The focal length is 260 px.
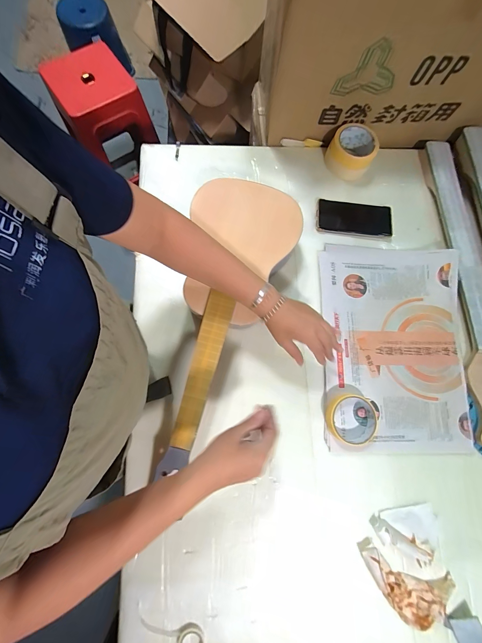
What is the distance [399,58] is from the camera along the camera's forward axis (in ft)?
1.461

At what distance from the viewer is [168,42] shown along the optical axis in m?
0.727

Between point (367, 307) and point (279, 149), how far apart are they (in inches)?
16.19

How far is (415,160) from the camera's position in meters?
0.610

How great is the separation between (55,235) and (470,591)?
2.554 feet

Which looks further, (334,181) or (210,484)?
(334,181)

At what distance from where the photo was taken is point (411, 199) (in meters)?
0.575

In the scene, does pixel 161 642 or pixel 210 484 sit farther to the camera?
pixel 161 642

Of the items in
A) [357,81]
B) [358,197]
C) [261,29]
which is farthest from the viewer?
[261,29]

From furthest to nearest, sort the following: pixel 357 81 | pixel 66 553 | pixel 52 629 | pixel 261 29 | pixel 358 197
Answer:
pixel 52 629
pixel 261 29
pixel 358 197
pixel 357 81
pixel 66 553

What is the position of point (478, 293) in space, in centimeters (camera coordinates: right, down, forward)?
(47.9, -5.7, 53.3)

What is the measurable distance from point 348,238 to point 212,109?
606 millimetres

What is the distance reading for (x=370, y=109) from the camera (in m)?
0.538

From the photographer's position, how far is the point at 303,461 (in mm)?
470

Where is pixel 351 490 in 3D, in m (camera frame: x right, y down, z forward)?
(0.195, 0.298, 0.465)

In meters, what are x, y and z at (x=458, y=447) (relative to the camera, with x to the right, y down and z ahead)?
(0.399, 0.232, 0.485)

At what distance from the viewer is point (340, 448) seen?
1.569 ft

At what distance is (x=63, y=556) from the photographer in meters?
0.250

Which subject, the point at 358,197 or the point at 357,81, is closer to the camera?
the point at 357,81

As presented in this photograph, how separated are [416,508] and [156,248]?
609mm

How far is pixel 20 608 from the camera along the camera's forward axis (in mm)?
228

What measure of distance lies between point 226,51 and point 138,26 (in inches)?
15.92

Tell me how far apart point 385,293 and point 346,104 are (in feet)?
1.256
